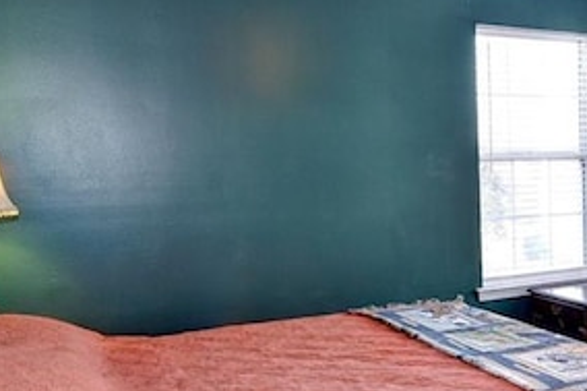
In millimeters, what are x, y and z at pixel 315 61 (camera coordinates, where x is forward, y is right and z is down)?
(3569, 131, -721)

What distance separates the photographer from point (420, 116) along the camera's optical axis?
3.74m

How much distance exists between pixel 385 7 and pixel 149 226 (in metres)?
1.71

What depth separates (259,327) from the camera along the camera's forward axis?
9.74 ft

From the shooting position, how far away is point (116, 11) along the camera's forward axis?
3.30m

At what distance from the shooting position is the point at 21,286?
3.25 m

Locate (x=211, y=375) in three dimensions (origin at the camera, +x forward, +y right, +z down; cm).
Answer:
(236, -26, 61)

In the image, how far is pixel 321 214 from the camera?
3611mm

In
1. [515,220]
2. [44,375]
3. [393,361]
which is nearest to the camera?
[44,375]

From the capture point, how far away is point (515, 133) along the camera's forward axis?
13.0 ft

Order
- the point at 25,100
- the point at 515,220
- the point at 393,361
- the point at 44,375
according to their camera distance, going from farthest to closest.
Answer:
the point at 515,220 > the point at 25,100 > the point at 393,361 > the point at 44,375

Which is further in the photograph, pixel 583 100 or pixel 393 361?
pixel 583 100

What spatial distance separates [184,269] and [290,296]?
1.81ft

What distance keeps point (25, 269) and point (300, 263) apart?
1255 mm

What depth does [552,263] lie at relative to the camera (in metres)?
4.04

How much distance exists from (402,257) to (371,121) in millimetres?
795

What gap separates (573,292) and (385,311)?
132cm

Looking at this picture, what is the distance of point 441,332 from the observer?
2595mm

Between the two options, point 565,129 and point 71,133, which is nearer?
point 71,133

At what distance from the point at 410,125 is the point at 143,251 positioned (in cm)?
156

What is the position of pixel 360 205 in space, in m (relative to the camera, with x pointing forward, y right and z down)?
(3.67, 0.38, 0.06)

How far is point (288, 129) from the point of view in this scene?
3.55 meters

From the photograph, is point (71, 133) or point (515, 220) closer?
point (71, 133)
